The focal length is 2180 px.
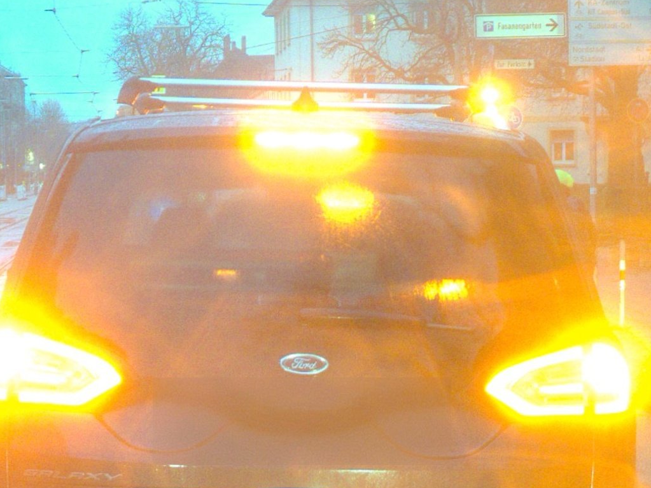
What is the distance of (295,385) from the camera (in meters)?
5.19

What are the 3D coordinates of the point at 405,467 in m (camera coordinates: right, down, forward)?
(0.19, 0.53, 5.18)

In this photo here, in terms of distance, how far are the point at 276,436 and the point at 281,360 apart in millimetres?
178

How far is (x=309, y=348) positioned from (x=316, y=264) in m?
0.21

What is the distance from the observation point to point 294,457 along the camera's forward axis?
5152 millimetres

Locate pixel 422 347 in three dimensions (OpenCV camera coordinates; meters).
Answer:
(0.23, 0.24, 5.15)

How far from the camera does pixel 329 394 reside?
5.20 m

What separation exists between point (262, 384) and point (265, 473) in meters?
0.21

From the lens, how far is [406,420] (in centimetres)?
521

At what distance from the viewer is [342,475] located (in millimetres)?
5163

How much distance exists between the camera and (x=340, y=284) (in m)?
5.20

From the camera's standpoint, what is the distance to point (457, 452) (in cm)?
516

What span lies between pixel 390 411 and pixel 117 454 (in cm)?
65

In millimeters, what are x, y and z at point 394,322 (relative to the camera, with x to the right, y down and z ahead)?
(165, 186, 5219)

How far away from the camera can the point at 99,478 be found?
206 inches

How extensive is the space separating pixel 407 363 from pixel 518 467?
0.36m

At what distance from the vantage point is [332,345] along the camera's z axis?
17.1ft

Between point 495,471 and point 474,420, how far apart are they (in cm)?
16
